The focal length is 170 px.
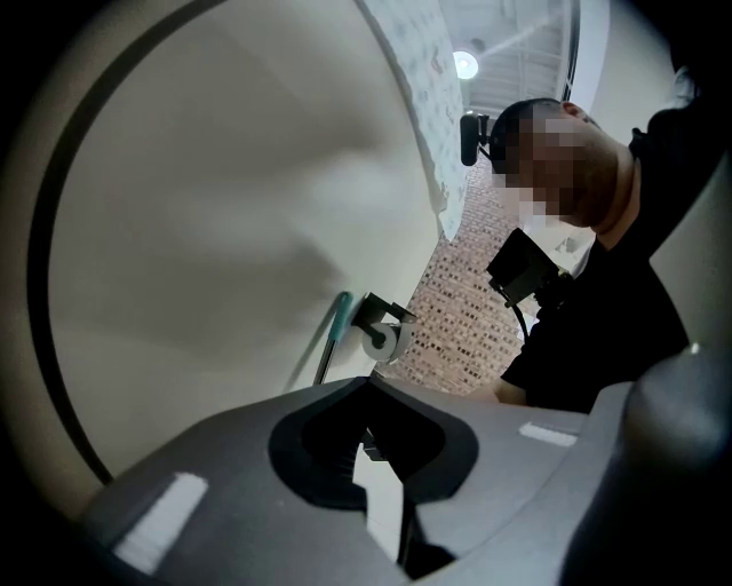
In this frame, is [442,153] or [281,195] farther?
[442,153]

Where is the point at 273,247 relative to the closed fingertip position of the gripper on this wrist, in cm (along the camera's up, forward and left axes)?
(10.6, 7.5, 11.6)

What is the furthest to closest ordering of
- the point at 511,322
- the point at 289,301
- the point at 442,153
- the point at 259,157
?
the point at 511,322, the point at 442,153, the point at 289,301, the point at 259,157

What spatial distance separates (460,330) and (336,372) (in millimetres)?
1976

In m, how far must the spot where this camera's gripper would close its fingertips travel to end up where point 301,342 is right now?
0.228

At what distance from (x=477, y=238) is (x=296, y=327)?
2.533 m

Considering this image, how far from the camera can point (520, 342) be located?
161.1 cm

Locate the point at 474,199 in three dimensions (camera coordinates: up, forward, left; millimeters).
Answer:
(1372, 2128, -1593)

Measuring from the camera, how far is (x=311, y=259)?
0.239 metres

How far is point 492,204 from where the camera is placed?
2001mm

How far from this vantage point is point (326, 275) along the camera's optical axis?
278mm

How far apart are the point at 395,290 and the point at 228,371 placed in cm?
47.5

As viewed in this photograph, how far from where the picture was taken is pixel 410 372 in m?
2.158

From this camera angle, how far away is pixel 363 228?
0.299m

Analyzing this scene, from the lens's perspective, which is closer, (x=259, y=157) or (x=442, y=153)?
(x=259, y=157)

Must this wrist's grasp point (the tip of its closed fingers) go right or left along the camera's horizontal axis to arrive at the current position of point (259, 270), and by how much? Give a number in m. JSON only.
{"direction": "left", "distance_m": 0.132}

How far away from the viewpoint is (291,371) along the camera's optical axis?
0.307 meters

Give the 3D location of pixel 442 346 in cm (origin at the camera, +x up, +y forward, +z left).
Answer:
(-68.9, 204.7, -96.8)

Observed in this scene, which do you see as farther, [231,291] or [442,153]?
[442,153]

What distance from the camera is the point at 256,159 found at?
5.00 inches

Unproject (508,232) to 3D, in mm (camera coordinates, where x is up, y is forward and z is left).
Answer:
(800, 1863, -1907)

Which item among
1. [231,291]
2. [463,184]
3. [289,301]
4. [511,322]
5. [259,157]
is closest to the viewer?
[259,157]

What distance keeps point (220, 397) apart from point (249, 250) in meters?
0.230

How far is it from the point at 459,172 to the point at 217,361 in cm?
87.8

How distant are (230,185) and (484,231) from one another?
267.4 centimetres

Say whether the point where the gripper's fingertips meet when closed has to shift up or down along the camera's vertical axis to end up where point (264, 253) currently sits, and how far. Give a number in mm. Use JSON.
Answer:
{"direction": "up", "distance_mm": 98}

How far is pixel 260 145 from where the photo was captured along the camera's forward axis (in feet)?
0.400
